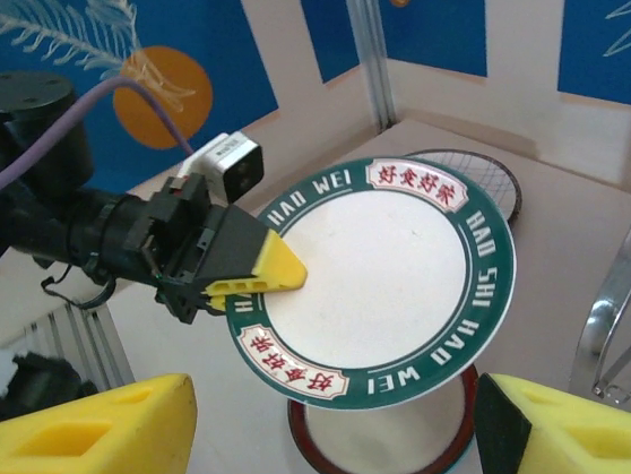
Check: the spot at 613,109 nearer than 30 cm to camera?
no
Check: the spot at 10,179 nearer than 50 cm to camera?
yes
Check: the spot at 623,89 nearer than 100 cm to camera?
yes
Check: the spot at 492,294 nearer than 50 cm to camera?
yes
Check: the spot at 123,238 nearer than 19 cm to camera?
no
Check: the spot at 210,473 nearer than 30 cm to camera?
no
